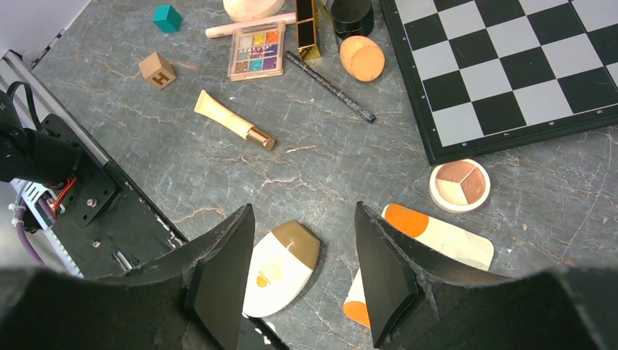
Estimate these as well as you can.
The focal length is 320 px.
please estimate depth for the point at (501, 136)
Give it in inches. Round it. 11 in
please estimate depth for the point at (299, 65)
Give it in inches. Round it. 15 in
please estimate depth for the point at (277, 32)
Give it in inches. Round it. 15 in
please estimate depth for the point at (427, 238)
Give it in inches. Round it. 11 in
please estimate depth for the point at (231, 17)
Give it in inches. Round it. 17 in
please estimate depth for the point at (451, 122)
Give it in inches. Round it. 11 in
